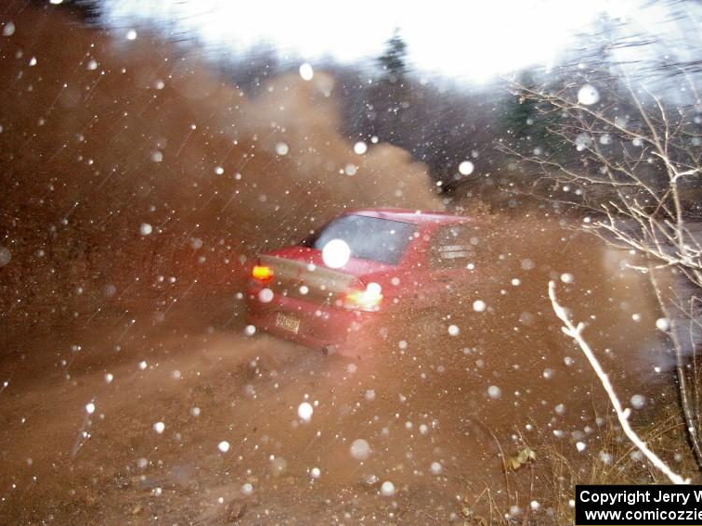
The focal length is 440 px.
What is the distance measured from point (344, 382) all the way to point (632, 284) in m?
6.02

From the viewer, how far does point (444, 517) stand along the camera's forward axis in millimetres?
2589

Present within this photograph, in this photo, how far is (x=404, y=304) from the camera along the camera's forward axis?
3.83 meters

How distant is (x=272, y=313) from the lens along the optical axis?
4025 millimetres

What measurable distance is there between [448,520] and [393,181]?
11685 millimetres

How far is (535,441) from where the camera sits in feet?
11.7

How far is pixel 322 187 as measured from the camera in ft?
36.3

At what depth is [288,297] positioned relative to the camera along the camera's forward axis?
3.91m

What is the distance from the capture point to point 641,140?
11.6 feet

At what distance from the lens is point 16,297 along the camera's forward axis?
513 cm

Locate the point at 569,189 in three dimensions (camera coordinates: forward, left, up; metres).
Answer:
(6.18, -3.05, 1.02)

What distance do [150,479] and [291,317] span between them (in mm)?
1627

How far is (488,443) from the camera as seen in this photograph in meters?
3.49

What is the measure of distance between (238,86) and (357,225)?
596cm

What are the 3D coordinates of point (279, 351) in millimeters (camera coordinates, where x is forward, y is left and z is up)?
(4377, 699, -868)

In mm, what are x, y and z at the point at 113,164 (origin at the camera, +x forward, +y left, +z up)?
(7055, 3760, 1561)

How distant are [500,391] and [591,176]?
2369mm

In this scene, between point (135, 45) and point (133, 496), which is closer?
point (133, 496)

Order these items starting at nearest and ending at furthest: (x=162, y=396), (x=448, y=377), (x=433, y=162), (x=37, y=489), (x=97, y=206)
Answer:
(x=37, y=489)
(x=162, y=396)
(x=448, y=377)
(x=97, y=206)
(x=433, y=162)

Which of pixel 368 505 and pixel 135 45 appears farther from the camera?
pixel 135 45

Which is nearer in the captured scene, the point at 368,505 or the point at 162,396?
the point at 368,505

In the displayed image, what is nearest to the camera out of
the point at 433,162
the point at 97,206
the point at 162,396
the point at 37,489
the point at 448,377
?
the point at 37,489

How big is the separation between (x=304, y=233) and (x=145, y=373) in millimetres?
6662
